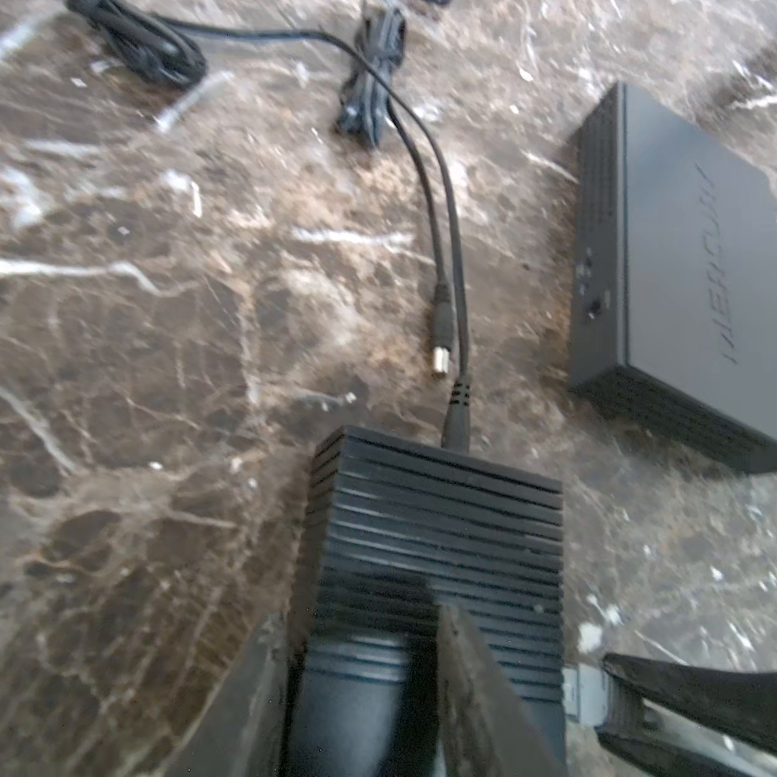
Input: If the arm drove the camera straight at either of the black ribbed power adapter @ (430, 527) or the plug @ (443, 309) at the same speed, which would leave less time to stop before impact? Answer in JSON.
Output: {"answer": "the black ribbed power adapter"}
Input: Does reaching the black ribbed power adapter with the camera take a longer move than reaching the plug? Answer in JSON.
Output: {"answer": "no"}
